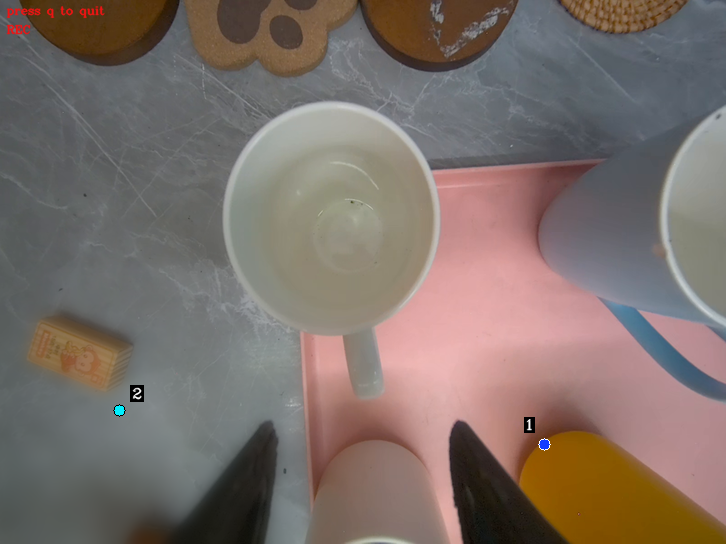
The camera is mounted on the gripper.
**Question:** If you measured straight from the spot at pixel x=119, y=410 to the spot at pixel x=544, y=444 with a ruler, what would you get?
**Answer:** Roughly 0.306 meters

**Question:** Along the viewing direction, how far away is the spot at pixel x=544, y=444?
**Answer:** Roughly 0.210 meters

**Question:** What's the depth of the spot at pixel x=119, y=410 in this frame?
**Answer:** Roughly 0.229 meters

